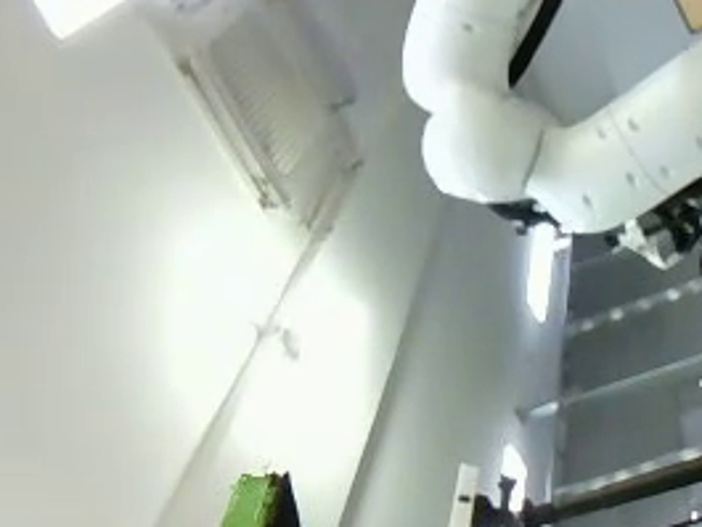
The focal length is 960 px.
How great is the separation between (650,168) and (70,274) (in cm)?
186.6

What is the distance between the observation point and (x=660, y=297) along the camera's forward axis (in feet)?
15.795

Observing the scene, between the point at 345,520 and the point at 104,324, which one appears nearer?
the point at 104,324

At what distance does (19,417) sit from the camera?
6.957 ft

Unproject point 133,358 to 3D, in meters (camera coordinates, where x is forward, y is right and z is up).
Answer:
(2.491, -0.574, -0.248)

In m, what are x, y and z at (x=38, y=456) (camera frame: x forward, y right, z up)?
(2.123, -0.727, -0.439)

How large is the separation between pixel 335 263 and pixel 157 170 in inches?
33.30

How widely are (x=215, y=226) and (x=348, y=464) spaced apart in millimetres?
861

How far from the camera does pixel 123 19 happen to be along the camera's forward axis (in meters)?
2.931

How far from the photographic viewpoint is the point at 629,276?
503.8 centimetres

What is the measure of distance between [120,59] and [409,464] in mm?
1659

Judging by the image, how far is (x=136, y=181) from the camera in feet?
8.979

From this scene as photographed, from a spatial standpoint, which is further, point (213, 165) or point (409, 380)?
point (409, 380)

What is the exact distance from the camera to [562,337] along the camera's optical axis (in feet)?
15.827

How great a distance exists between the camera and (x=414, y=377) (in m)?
3.538

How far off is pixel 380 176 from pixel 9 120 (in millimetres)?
1894

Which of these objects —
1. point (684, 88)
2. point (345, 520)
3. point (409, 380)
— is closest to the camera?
point (684, 88)

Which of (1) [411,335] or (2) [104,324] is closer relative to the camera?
(2) [104,324]

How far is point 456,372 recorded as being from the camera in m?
3.828

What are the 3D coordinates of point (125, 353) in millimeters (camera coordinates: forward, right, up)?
(2475, -591, -233)

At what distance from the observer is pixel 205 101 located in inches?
124.42

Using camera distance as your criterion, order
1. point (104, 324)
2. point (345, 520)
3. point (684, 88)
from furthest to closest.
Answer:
point (345, 520) → point (104, 324) → point (684, 88)

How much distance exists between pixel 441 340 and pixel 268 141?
1.063 metres
